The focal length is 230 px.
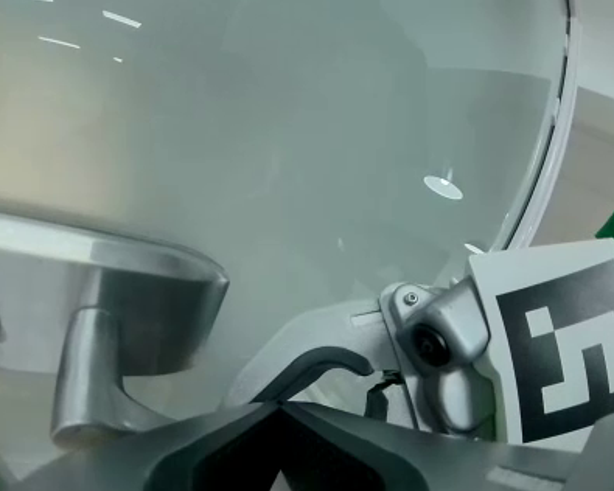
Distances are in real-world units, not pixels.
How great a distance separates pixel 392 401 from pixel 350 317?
4.5 centimetres

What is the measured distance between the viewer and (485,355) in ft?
0.255

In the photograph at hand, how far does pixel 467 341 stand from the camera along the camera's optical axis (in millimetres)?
78

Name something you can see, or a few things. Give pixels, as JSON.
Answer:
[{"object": "handle", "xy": [92, 372]}]

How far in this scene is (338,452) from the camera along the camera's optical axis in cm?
5.7

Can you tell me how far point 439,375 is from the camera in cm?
8.4

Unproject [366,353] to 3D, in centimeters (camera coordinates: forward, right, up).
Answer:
(10.4, 2.9, -5.1)

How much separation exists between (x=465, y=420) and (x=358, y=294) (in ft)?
0.487

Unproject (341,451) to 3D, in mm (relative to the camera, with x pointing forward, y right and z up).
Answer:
(56, 12, -63)

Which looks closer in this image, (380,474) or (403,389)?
(380,474)

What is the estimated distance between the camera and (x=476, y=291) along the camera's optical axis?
8.7 cm

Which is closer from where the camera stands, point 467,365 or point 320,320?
point 467,365

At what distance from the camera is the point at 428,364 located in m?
0.088

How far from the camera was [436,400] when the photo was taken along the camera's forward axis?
8.1cm

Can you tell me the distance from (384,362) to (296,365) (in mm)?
43

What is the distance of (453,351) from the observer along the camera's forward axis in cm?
7.9

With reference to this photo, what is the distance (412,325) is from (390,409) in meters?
0.042
